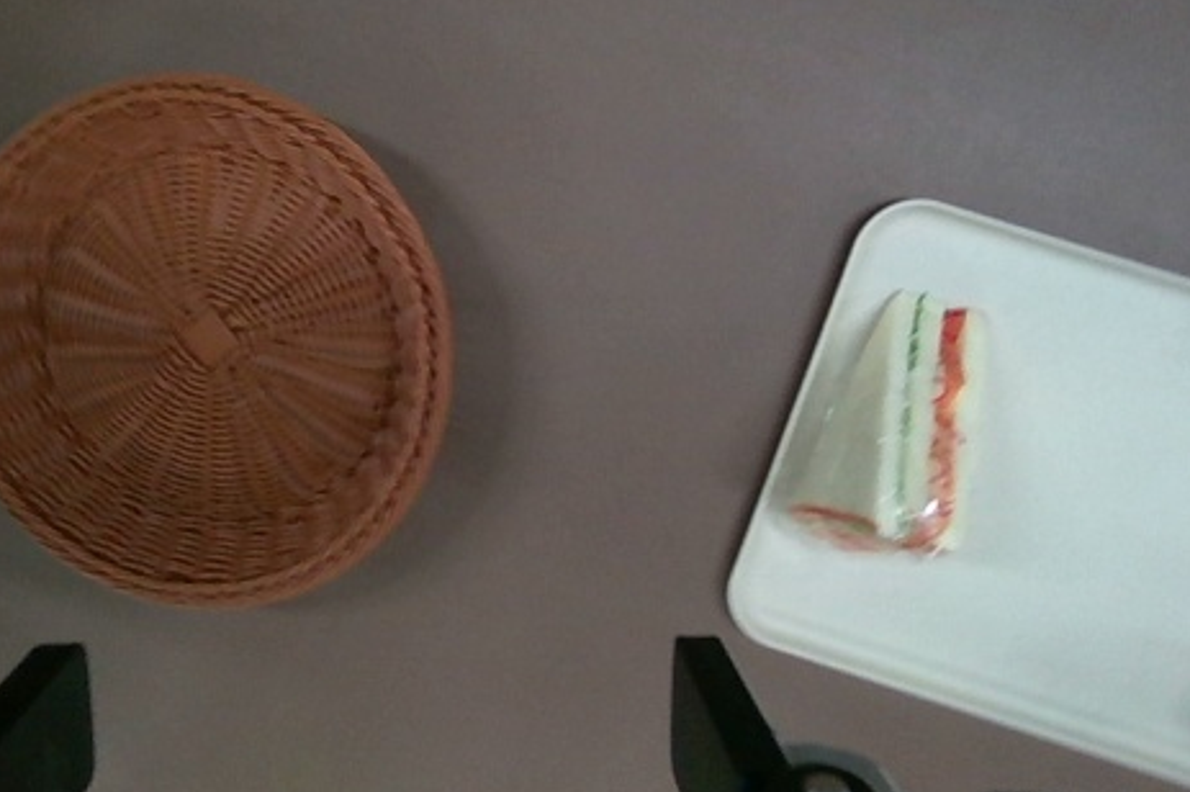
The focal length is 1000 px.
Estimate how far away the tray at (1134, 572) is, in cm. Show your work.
Actual size ≈ 26.6 cm
Opposite edges: (1019, 728), (1170, 276)
Size in pixels = sqrt((1170 - 1019)^2 + (728 - 276)^2) = 477 px
Depth = focal length * actual size / size in pixels = 1000 * 26.6 / 477 = 55.8 cm
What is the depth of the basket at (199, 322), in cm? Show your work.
Actual size ≈ 29.2 cm
Opposite edges: (195, 78), (195, 605)
Size in pixels = 605 - 78 = 527 px
Depth = focal length * actual size / size in pixels = 1000 * 29.2 / 527 = 55.4 cm
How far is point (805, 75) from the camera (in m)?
0.532
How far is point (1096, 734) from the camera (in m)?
0.564
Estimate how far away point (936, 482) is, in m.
0.517
